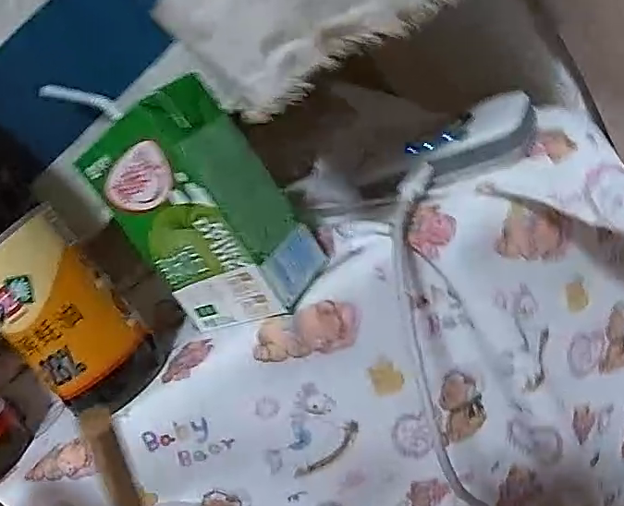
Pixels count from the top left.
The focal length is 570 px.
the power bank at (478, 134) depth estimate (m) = 0.254
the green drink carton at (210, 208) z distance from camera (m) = 0.229
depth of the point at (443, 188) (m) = 0.255
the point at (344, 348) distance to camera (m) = 0.249
